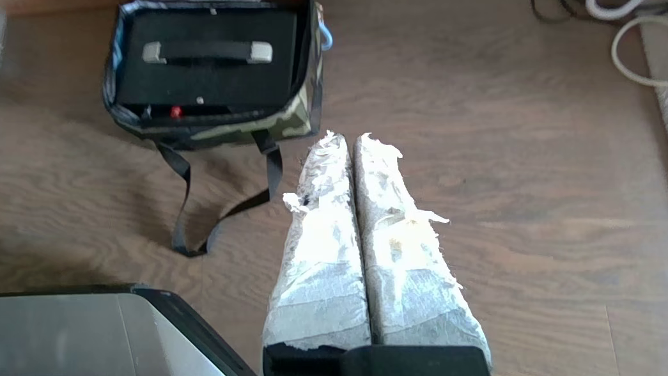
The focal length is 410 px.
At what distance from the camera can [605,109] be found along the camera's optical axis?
0.69 meters

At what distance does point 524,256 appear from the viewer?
2.127ft

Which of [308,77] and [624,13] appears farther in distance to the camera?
[624,13]

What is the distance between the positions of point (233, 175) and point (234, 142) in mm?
76

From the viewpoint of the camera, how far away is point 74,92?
2.465ft

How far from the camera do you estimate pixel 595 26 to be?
2.376 ft

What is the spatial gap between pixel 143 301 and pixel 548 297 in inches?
22.09

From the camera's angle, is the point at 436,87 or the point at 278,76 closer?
the point at 278,76

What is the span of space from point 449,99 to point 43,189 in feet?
2.42

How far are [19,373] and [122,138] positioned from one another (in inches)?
16.95

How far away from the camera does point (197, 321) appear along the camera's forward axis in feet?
1.49

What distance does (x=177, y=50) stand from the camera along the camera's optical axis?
586 mm

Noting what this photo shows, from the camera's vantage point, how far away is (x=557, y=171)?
67.5 cm

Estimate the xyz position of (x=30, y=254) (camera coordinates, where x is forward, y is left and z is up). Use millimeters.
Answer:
(689, 527, -116)

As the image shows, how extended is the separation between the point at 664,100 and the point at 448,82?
13.59 inches

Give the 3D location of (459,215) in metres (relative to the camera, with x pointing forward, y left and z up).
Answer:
(0.665, -0.198, -0.043)

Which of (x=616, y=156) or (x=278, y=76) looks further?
(x=616, y=156)

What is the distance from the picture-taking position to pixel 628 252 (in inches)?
25.44

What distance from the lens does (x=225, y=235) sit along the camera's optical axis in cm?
67.7

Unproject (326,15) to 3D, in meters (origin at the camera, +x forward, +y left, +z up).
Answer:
(0.758, 0.015, 0.323)

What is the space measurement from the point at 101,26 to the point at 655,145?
3.311 ft
